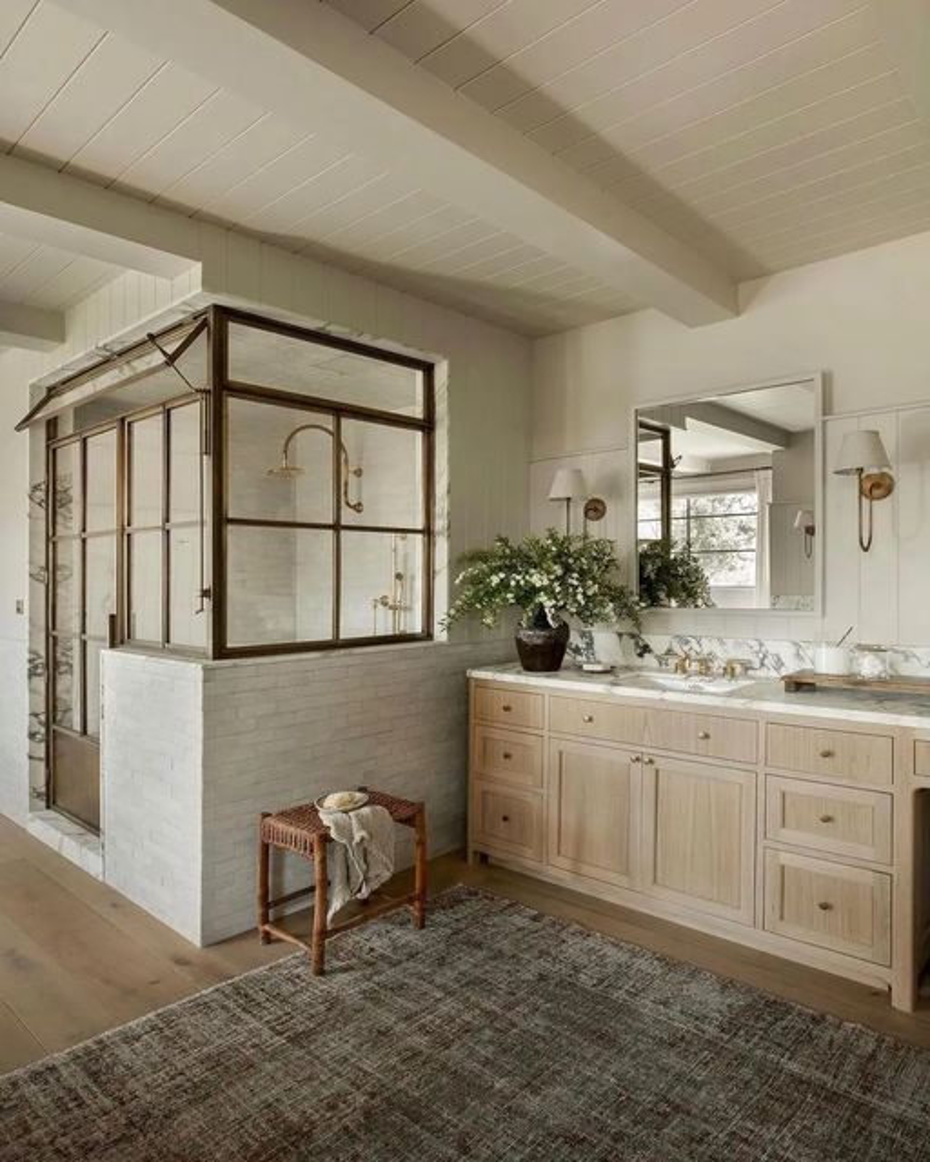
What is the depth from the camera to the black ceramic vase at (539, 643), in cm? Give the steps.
Edges: (541, 605), (541, 673)
Physical size parallel to the image plane ≈ 30.7 cm
Apparent size = 673 − 605 = 68 px
Focal length ≈ 800 px
Depth = focal length × physical size ÷ apparent size = 800 × 30.7 ÷ 68 = 361.2 cm
